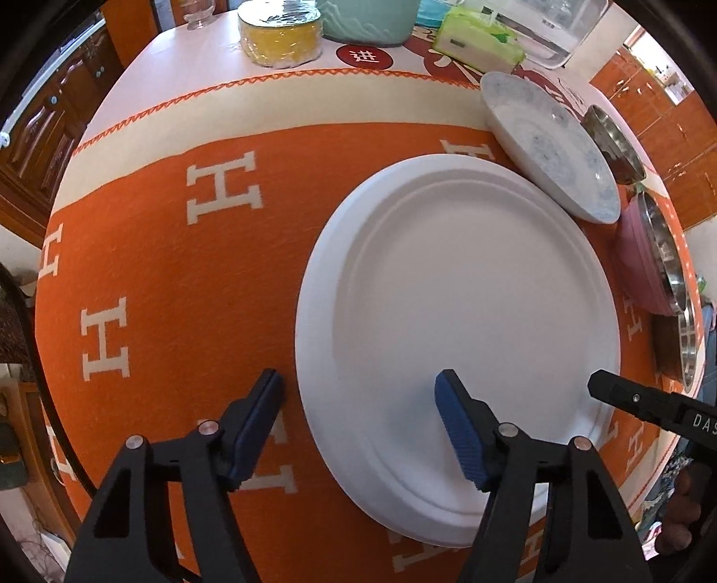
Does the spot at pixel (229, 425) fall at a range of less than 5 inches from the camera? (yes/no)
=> Yes.
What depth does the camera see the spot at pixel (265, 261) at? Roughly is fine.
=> 5 inches.
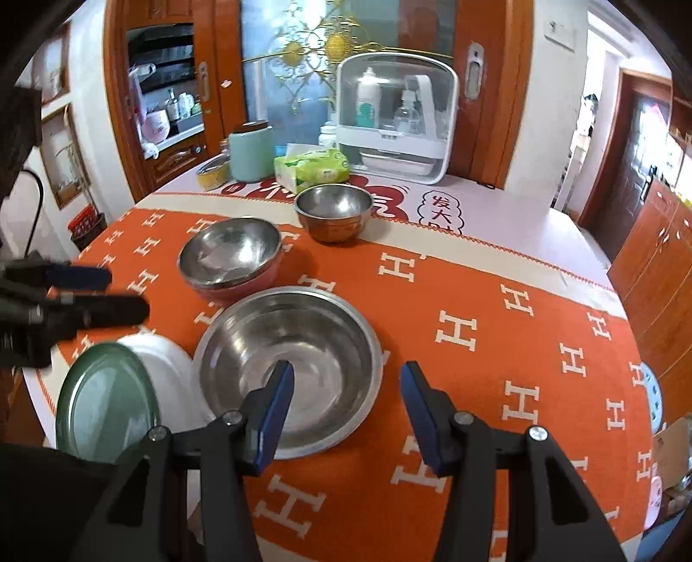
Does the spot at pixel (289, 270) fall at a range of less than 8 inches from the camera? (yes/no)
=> No.
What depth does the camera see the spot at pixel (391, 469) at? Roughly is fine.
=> 7 inches.
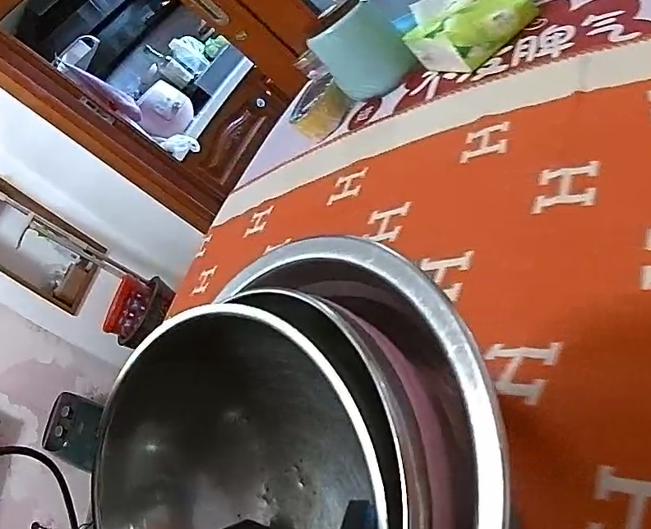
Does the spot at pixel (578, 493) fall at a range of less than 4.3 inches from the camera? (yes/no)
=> No.
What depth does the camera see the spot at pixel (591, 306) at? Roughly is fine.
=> 10 inches.
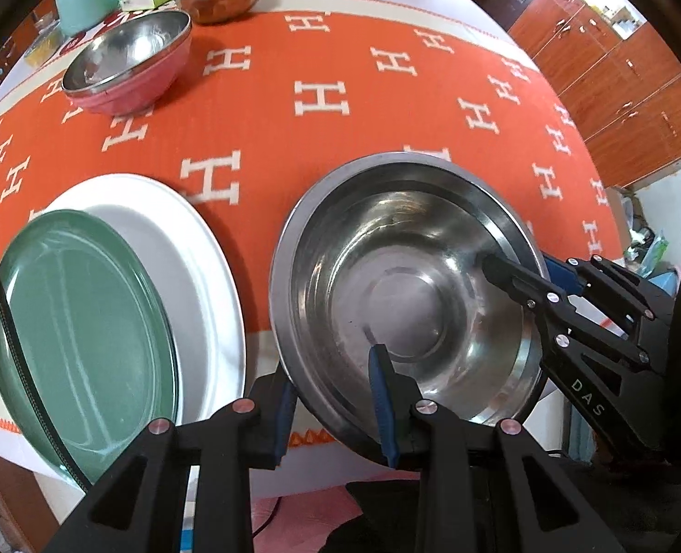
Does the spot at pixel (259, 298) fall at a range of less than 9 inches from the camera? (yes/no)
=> Yes.
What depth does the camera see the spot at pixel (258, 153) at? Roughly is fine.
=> 7 inches.
